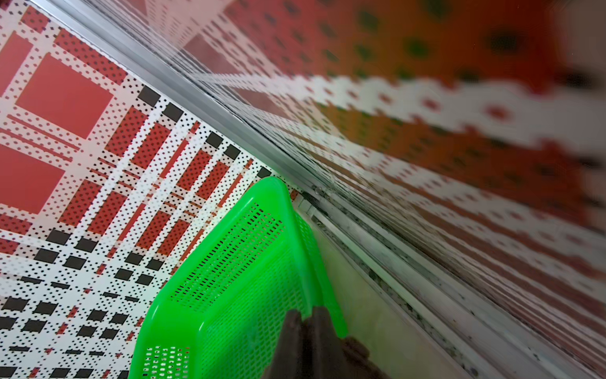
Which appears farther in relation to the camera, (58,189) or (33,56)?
(58,189)

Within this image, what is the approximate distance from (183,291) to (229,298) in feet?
0.264

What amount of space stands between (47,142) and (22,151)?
1.07 inches

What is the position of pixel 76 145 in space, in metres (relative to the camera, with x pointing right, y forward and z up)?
(-0.303, 0.352, 0.055)

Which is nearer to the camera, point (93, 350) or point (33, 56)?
point (33, 56)

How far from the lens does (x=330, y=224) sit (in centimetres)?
42.4

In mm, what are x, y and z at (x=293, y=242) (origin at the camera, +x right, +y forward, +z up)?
(-9, 275, -51)

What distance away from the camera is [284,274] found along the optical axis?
40.9 centimetres

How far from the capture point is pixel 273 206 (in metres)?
0.405

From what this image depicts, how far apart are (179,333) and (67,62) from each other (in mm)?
425

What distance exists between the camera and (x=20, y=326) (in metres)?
0.397

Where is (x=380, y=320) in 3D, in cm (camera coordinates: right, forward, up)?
(8.1, 28.1, -12.7)

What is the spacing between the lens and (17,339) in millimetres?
400

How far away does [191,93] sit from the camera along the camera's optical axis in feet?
1.184

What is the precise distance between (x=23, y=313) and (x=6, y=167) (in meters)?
0.211

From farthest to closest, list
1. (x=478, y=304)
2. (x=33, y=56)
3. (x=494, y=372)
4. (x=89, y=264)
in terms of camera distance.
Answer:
(x=89, y=264) > (x=33, y=56) > (x=478, y=304) > (x=494, y=372)

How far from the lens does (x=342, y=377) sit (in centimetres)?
6.6

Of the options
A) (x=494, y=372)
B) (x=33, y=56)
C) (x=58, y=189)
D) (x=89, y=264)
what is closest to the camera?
(x=494, y=372)

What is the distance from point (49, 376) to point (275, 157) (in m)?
0.501

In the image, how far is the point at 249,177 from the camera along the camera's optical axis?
1.590ft

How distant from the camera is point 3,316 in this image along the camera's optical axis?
0.382 meters

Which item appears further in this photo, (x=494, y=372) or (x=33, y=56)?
(x=33, y=56)

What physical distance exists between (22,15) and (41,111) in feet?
0.318
